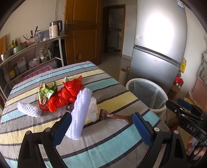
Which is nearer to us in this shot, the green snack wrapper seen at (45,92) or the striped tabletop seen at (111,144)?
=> the striped tabletop
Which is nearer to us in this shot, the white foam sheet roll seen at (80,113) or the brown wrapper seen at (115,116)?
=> the white foam sheet roll
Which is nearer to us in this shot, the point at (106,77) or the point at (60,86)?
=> the point at (60,86)
